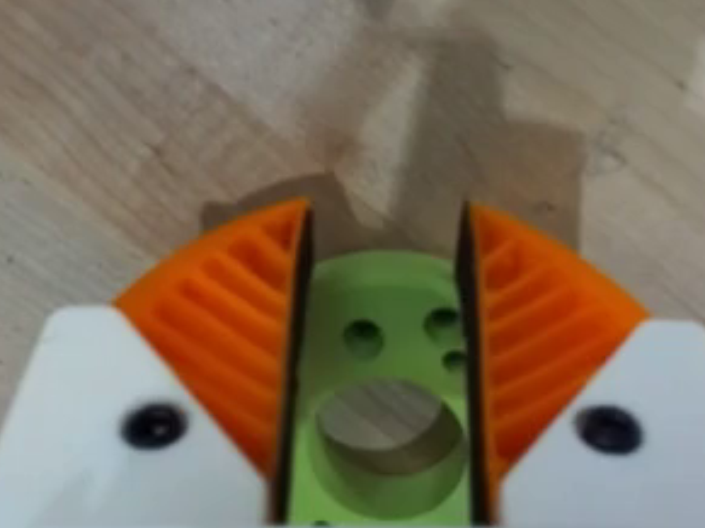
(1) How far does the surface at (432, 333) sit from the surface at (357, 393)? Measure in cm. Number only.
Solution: 3.7
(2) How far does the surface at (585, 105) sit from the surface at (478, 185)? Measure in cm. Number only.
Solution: 3.1
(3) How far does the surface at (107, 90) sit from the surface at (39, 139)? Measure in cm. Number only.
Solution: 2.2
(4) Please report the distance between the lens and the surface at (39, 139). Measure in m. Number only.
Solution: 0.219
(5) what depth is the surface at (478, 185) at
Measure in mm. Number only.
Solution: 212
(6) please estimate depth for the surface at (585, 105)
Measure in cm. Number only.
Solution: 20.4
